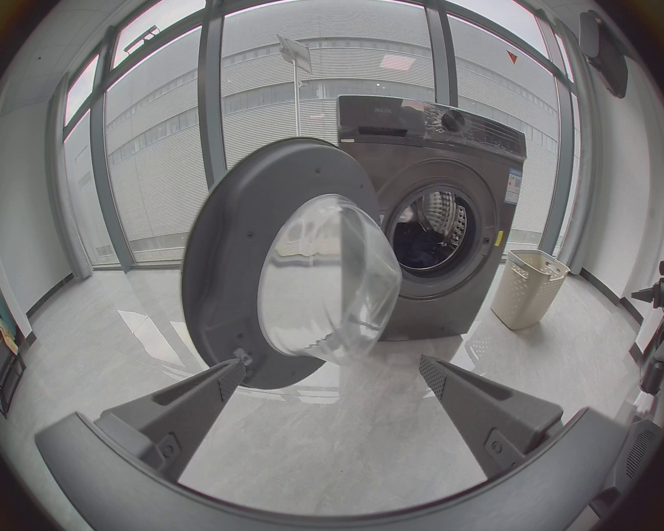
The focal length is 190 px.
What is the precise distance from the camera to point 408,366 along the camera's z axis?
2.086 feet

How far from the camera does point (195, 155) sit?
983mm

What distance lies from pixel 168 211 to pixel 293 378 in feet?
5.491

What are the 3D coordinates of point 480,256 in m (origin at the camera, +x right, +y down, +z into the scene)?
(0.512, -0.030, 0.537)

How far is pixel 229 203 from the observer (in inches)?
6.33

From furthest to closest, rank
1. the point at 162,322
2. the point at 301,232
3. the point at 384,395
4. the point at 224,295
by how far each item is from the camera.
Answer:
the point at 162,322
the point at 384,395
the point at 301,232
the point at 224,295

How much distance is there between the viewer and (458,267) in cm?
57.0

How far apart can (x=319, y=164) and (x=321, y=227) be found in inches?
3.39

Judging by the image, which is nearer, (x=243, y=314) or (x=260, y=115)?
(x=243, y=314)

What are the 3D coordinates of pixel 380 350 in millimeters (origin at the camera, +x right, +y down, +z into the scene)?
(202, 350, 715)

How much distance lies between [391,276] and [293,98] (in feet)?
3.983

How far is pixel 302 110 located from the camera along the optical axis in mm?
917

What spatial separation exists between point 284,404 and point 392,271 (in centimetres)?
55.6

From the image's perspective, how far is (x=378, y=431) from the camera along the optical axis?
1.432 ft

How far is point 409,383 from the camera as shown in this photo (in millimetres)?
573

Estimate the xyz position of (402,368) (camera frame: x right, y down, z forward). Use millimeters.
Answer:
(272, 393, 631)

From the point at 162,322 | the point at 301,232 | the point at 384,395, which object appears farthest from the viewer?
the point at 162,322

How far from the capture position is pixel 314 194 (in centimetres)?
24.1

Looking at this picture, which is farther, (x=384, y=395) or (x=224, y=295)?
(x=384, y=395)

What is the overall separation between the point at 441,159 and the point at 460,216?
0.211m

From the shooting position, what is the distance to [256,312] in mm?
213

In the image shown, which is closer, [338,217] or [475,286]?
[338,217]
